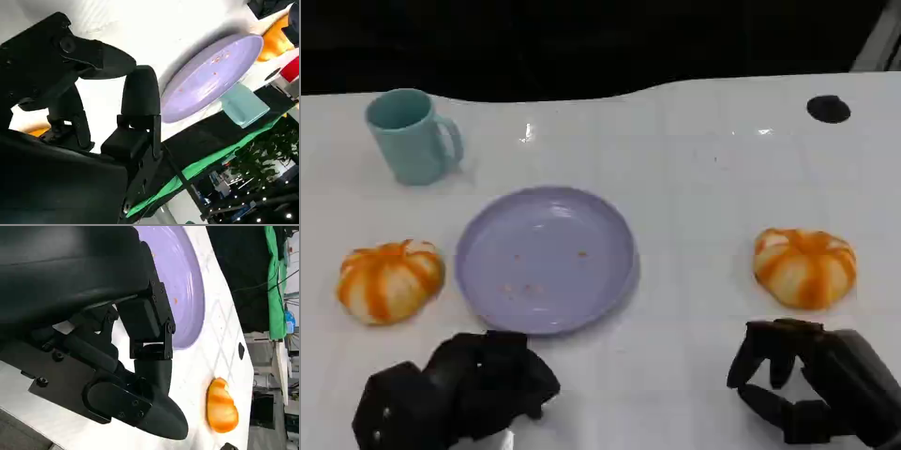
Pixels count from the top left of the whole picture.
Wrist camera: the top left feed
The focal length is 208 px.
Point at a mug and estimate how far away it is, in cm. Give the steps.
Location: (245, 105)
Edge pixels: (229, 117), (254, 94)
Size in the image = √((254 - 229)² + (117 - 94)²) = 34 px
True size ≈ 8.2 cm
Depth = focal length · true size / size in the image = 208 · 8.2 / 34 = 50.2 cm
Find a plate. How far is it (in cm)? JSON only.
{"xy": [210, 75], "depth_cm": 36.7}
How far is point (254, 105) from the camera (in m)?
0.474
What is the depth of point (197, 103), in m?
0.421
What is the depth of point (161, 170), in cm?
86.3
